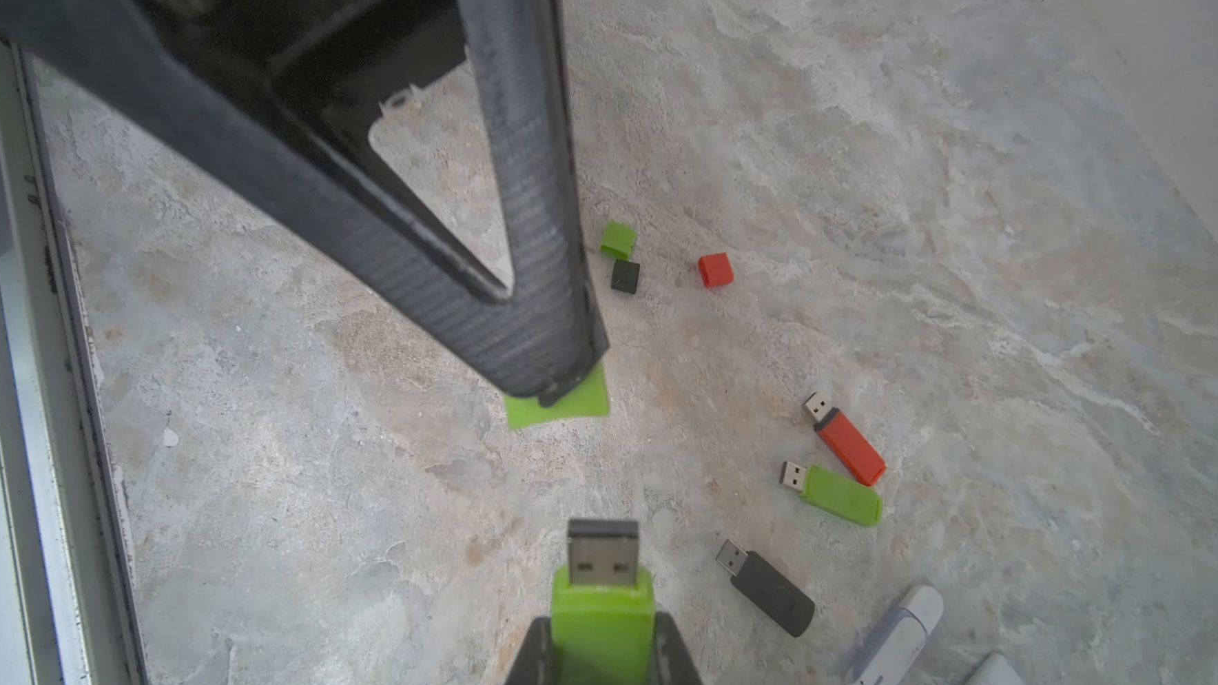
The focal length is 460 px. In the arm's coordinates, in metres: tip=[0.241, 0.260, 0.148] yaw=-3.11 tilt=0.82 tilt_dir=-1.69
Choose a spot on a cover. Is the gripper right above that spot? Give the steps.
Cover: pixel (563, 406)
Going straight down, the gripper lands at: (601, 636)
Offset right in the picture ≈ -0.012 m
Offset up in the picture ≈ 0.037 m
Picture right, in the arm's axes = (cos(yaw), sin(yaw)) = (cos(-3.11), sin(-3.11)) = (-1.000, -0.032)
Picture up, in the arm's axes = (-sin(yaw), cos(yaw)) = (0.032, -1.000)
Move = offset right × picture right + offset up × picture up = -0.012 × (-1.000, -0.032) + 0.037 × (0.032, -1.000) = (0.013, -0.037) m
New position = tip + move = (0.241, 0.260) + (0.013, -0.037) = (0.254, 0.223) m
Distance to move = √(0.013² + (-0.037)²) = 0.039 m
Lined up (within 0.02 m)? 0.039 ≥ 0.02, so no
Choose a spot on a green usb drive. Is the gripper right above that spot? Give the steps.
Green usb drive: pixel (599, 649)
Going straight down, the gripper lands at: (601, 636)
Offset right in the picture ≈ -0.003 m
Offset up in the picture ≈ 0.000 m
Picture right, in the arm's axes = (cos(yaw), sin(yaw)) = (cos(-3.11), sin(-3.11)) = (-1.000, -0.032)
Picture up, in the arm's axes = (-sin(yaw), cos(yaw)) = (0.032, -1.000)
Move = offset right × picture right + offset up × picture up = -0.003 × (-1.000, -0.032) + 0.000 × (0.032, -1.000) = (0.003, 0.000) m
New position = tip + move = (0.241, 0.260) + (0.003, 0.000) = (0.244, 0.260) m
Distance to move = √(0.003² + 0.000²) = 0.003 m
Lined up (within 0.02 m)? 0.003 < 0.02, so yes
